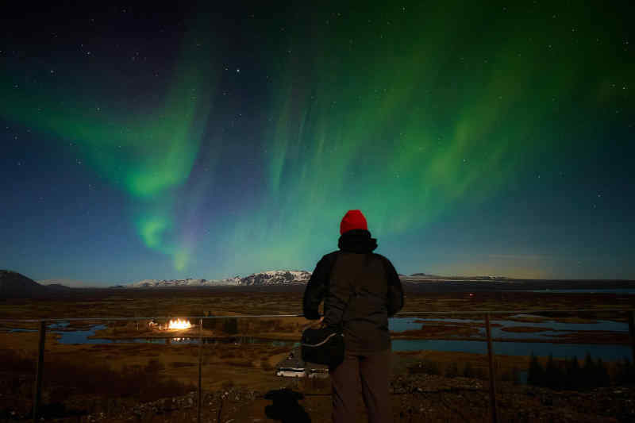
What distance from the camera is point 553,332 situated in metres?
42.4

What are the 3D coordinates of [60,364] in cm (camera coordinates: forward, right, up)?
(1997, -1568, -936)

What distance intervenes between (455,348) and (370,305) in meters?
34.2

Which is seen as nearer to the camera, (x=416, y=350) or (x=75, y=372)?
(x=75, y=372)

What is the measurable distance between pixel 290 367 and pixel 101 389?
8.92m

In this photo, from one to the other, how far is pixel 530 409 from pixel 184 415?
533cm

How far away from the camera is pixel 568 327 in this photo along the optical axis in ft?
166

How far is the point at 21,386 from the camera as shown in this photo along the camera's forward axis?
10.6m

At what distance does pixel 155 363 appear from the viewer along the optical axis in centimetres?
2302

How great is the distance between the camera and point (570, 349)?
31.0m

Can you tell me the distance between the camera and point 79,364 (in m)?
20.7

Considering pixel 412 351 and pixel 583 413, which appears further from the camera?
pixel 412 351

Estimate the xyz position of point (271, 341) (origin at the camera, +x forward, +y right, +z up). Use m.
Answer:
(36.91, -5.15, -14.70)

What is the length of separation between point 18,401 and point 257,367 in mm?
16813

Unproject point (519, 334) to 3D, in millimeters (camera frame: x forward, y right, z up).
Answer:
(39812, 24601, -14983)

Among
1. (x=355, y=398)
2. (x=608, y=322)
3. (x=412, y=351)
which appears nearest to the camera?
(x=355, y=398)

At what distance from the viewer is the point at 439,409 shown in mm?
4777

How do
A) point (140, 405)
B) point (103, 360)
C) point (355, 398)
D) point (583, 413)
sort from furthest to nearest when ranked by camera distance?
1. point (103, 360)
2. point (140, 405)
3. point (583, 413)
4. point (355, 398)

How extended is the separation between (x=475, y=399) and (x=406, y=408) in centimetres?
171

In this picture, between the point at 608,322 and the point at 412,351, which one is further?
the point at 608,322

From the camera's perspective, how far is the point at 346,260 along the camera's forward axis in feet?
7.37

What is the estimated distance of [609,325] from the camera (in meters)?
51.9

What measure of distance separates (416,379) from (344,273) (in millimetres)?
10133
